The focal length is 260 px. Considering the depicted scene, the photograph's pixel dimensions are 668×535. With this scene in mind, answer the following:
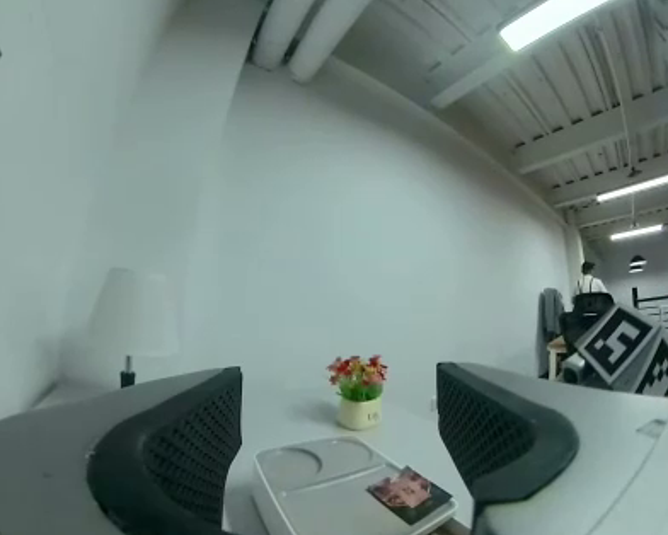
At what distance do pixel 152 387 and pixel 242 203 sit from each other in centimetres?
114.7

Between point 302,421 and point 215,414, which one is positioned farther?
point 302,421

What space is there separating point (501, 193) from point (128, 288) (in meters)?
2.953

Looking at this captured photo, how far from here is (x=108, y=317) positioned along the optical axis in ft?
1.332

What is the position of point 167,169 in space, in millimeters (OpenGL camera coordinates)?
(-588, 332, -765)

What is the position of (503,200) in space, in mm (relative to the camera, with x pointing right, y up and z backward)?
(1752, 654, -2309)

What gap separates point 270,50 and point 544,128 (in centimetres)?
279.8

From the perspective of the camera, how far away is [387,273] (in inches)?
58.50

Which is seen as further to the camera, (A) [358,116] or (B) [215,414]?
(A) [358,116]

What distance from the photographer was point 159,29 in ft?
2.148

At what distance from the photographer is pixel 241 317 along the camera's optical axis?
108.1 cm

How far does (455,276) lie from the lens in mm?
1793

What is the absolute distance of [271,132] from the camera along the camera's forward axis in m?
1.193

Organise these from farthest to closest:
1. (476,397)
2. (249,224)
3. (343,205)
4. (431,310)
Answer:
(431,310), (343,205), (249,224), (476,397)

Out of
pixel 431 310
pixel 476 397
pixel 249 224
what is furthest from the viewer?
pixel 431 310

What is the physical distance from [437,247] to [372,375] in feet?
4.230

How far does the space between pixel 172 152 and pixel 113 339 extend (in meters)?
0.689

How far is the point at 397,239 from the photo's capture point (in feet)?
5.059

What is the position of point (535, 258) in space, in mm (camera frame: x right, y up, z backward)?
(2393, 51, -2611)

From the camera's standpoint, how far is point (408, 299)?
5.079ft

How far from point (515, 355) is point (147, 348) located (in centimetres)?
287.1

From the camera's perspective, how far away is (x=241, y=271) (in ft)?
3.589

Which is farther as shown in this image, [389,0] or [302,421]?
[389,0]
